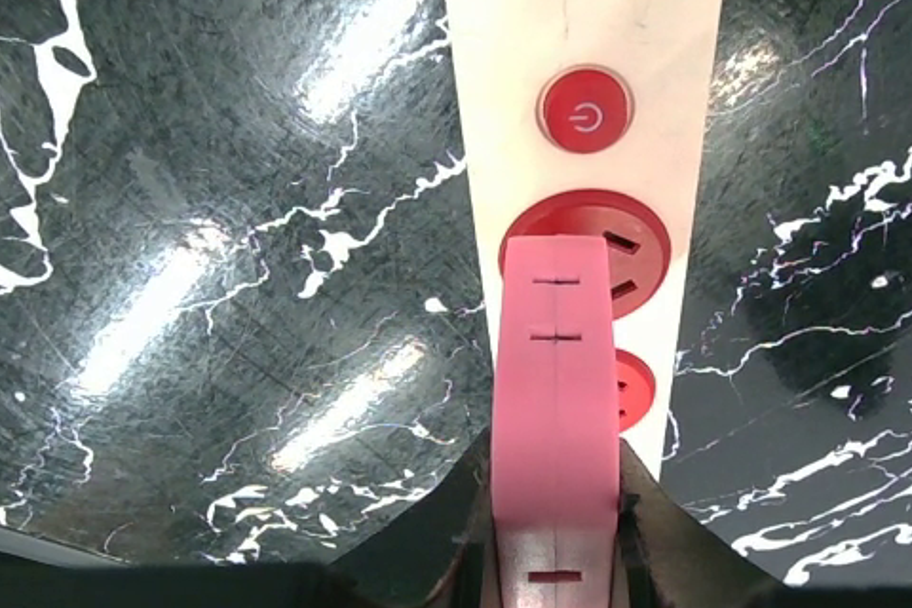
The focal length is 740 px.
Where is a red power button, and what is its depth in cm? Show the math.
Position in the image: (586, 105)
Opposite edges: (542, 111), (629, 111)
Apparent size = 629 - 542 = 87 px
Real size ≈ 1.6 cm
Distance from the camera = focal length · real size / apparent size = 740 · 1.6 / 87 = 13.6 cm
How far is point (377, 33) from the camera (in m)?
0.150
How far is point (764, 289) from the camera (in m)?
0.210
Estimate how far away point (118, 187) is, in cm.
17.2
